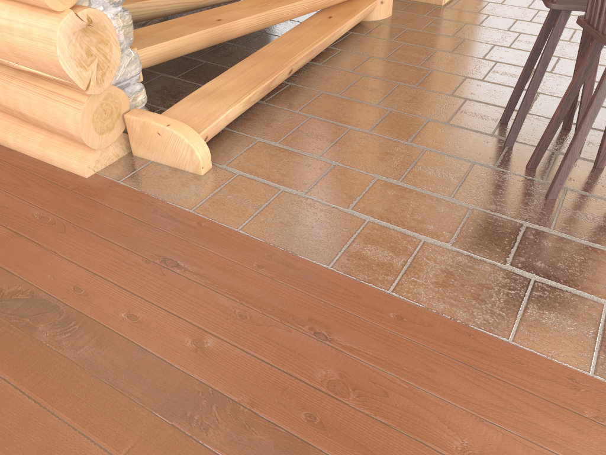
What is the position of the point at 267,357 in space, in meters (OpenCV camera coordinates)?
(-0.14, 0.50, 2.01)

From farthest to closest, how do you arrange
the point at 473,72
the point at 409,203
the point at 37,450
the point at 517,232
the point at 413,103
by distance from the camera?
the point at 473,72 > the point at 413,103 > the point at 409,203 > the point at 517,232 > the point at 37,450

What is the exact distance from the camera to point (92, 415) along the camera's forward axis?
5.98 feet

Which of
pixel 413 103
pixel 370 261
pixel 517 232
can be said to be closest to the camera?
pixel 370 261

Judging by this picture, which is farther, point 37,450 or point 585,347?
point 585,347

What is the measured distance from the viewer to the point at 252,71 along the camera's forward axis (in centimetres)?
366

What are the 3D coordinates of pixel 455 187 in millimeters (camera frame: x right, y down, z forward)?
(845, -222, 2911)

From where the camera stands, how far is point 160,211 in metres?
2.72

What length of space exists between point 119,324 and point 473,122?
2.57 metres

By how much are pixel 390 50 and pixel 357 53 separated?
296 millimetres

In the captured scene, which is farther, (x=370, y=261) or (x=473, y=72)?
(x=473, y=72)

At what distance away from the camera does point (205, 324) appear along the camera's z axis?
2138 millimetres

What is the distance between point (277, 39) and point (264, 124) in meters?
1.05

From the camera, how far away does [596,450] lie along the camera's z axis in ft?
5.68

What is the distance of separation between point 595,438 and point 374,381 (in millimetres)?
754

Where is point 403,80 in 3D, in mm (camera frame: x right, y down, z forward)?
(775, -1130, 4032)

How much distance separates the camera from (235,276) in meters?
2.36

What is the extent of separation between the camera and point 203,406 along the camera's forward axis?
1.85 meters

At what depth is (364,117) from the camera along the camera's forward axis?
11.7 feet

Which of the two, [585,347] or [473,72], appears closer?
[585,347]

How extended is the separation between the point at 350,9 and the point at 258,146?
88.3 inches

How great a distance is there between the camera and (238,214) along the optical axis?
8.90 feet

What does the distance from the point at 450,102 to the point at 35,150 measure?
2.74 m
